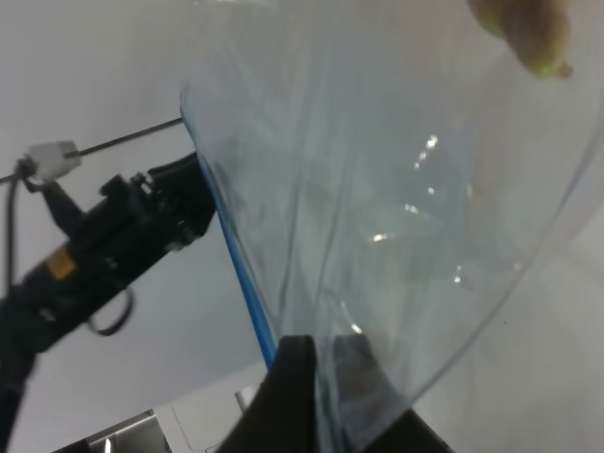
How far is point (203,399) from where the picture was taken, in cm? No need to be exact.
120 centimetres
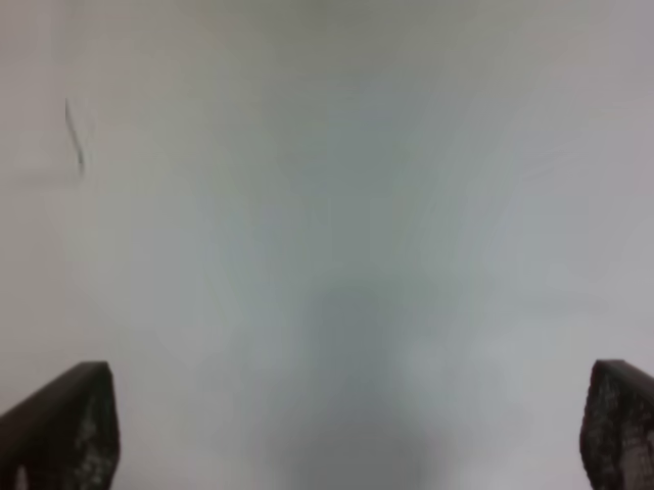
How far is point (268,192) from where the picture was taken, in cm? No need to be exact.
30 centimetres
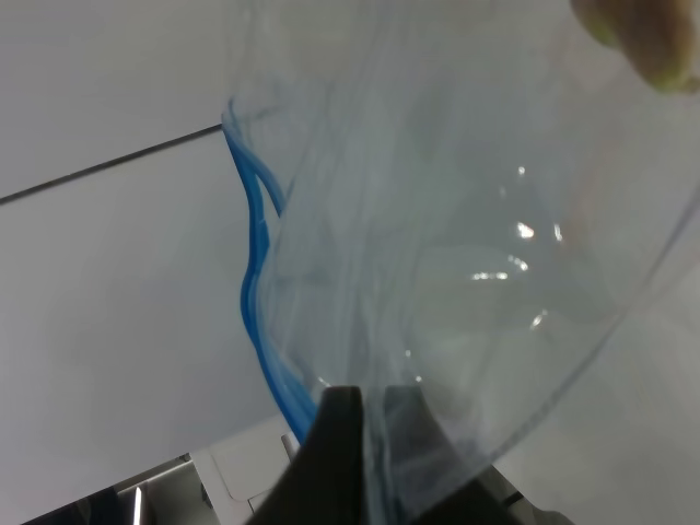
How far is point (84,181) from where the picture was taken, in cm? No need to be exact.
65 centimetres
